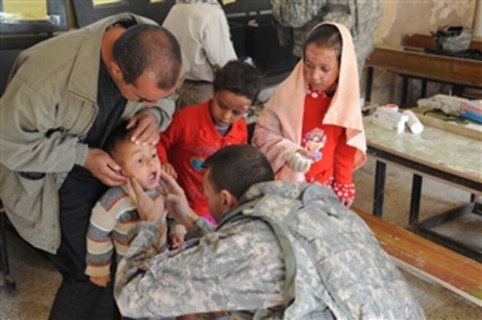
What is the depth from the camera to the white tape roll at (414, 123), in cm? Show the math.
Opposite edges: (403, 110), (420, 133)
True size across the view: about 17.2 cm
Apparent size = sqrt((420 - 403)^2 + (133 - 110)^2) = 29 px
Focal length: about 550 px
Distance from the camera = focal length * true size / apparent size = 550 * 17.2 / 29 = 326.2 cm
